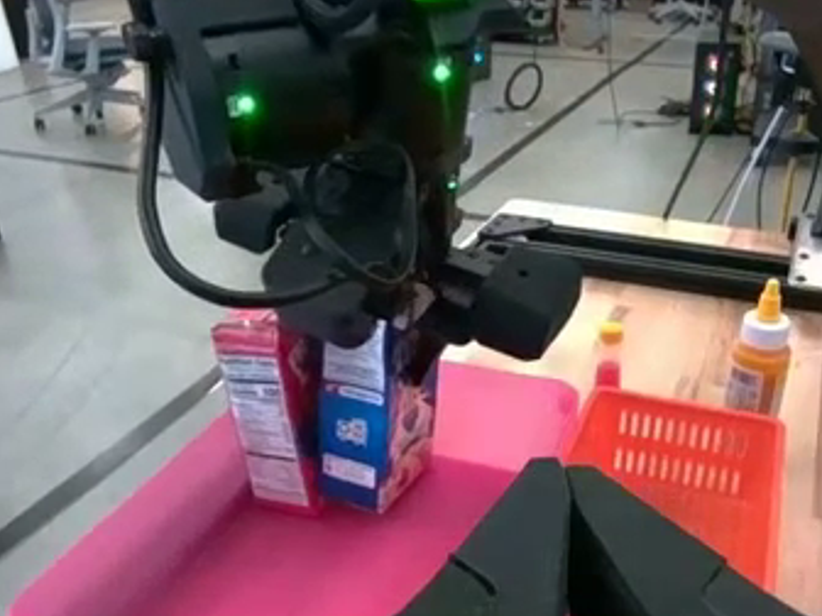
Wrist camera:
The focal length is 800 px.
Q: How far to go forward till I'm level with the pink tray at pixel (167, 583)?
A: About 248 millimetres
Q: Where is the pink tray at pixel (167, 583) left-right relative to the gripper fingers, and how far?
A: 179 millimetres to the left
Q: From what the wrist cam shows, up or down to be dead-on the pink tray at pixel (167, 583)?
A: Down
